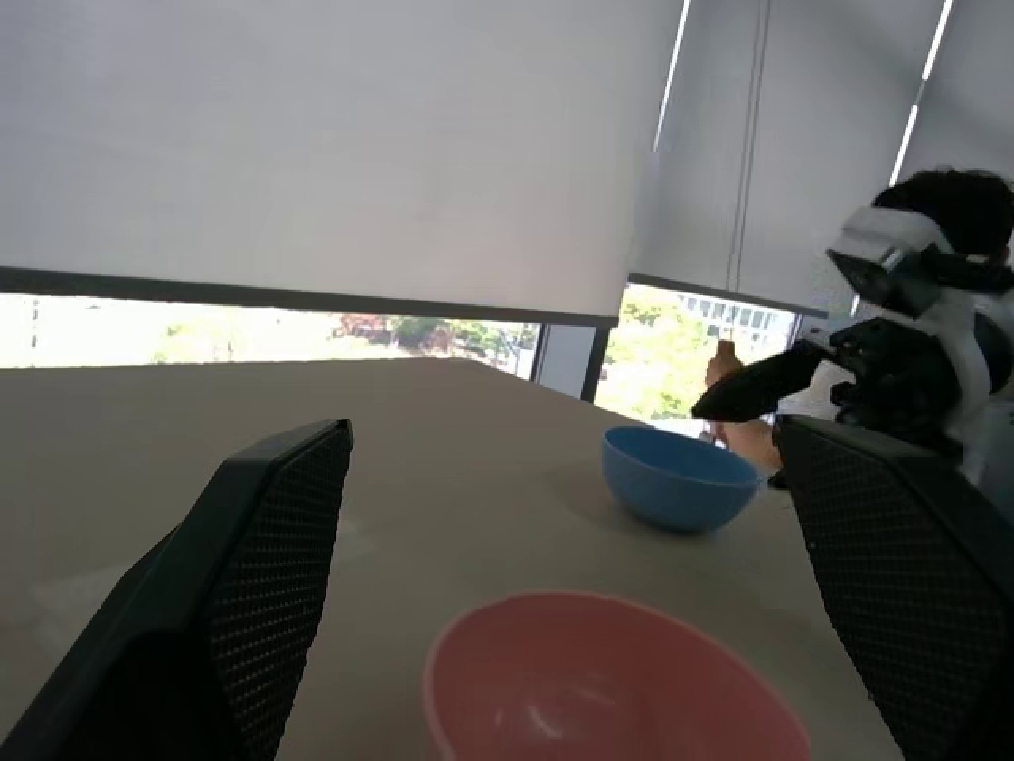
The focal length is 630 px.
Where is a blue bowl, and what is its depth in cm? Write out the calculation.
Location: (678, 478)
Edge pixels: (602, 462), (749, 503)
Span in the image = √((749 - 602)² + (503 - 462)²) = 153 px
True span ≈ 11.8 cm
Depth = focal length · true span / span in the image = 630 · 11.8 / 153 = 48.6 cm
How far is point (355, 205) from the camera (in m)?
0.862
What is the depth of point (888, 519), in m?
0.073
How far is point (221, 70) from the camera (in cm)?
71.3
